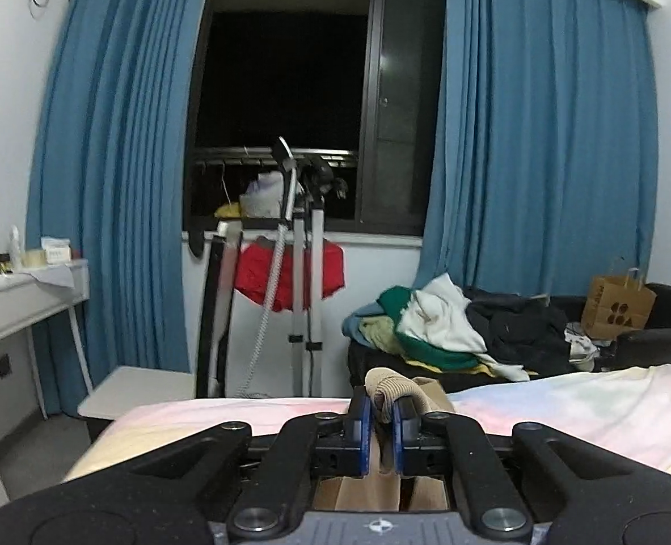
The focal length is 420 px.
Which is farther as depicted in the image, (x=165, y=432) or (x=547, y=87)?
(x=547, y=87)

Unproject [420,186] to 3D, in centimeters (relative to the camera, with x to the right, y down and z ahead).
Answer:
(44.9, -46.6, 224.9)

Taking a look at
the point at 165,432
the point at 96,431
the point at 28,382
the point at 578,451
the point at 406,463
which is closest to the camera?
the point at 578,451

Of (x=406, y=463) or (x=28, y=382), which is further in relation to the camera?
(x=28, y=382)

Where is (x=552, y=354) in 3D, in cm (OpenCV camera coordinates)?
(81.4, 30.3, 145.4)

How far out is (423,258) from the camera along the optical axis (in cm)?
207.6

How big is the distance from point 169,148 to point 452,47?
1500 millimetres

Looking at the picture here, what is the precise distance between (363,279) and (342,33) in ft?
4.63

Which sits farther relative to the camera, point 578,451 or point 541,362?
point 541,362

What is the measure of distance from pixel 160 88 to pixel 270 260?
3.831 feet

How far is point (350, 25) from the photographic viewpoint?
2.18 m

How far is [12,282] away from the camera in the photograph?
4.136 ft

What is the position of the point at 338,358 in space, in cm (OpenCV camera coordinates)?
(1.3, 40.8, 201.8)

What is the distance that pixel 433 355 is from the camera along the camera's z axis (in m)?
1.48

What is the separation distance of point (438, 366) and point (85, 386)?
5.978 feet

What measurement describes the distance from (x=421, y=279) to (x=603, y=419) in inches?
56.69

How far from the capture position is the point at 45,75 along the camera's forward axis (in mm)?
1826

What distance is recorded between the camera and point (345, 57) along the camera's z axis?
7.239 ft

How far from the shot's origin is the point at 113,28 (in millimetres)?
1865

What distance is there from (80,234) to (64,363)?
69.9cm

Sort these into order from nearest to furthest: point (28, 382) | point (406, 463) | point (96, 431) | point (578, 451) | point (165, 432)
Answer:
point (578, 451) → point (406, 463) → point (165, 432) → point (96, 431) → point (28, 382)

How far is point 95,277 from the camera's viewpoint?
6.539ft

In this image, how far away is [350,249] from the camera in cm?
207.3
